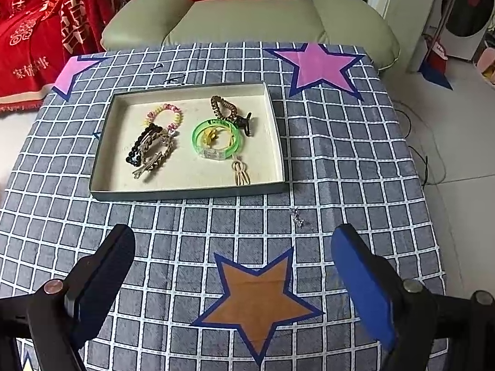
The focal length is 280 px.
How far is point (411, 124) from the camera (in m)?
1.20
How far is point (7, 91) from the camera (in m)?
1.14
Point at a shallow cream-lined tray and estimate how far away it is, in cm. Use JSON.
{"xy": [184, 176], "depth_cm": 43.1}
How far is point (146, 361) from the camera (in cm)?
27.8
